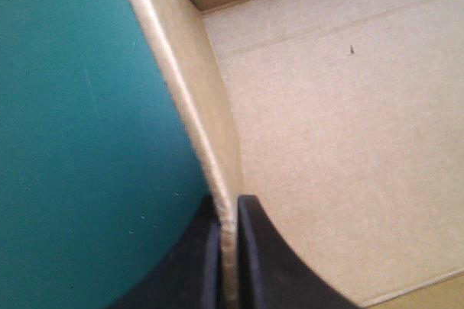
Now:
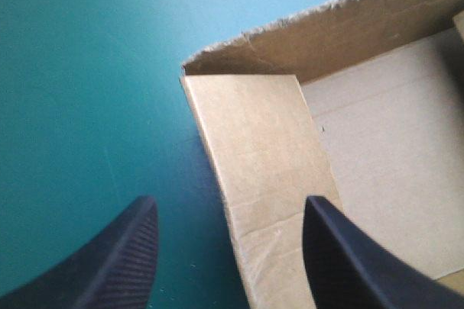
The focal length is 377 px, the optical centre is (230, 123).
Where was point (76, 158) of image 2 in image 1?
[52, 76]
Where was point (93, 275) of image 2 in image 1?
on the gripper
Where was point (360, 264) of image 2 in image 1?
on the gripper
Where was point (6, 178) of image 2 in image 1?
out of view
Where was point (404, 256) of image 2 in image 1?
[392, 195]
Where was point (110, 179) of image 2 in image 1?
[90, 101]
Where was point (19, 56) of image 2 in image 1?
out of view
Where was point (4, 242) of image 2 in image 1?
out of view
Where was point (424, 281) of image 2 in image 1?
on the gripper
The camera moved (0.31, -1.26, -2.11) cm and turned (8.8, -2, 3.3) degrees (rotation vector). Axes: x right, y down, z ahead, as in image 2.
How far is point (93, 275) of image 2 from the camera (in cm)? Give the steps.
Match in image 1: it moves with the camera, so can't triangulate
Depth ≈ 7.4 cm
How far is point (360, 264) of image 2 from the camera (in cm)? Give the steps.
Match in image 1: it moves with the camera, so can't triangulate
Depth ≈ 7.9 cm
